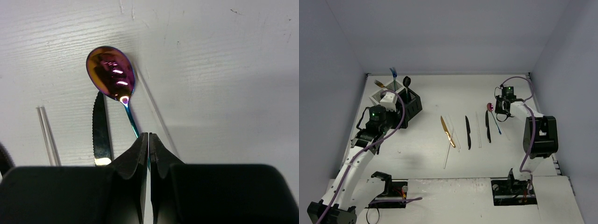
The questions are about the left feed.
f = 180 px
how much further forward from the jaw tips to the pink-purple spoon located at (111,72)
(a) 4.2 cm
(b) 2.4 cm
(a)
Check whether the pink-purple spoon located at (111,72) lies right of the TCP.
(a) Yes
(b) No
(b)
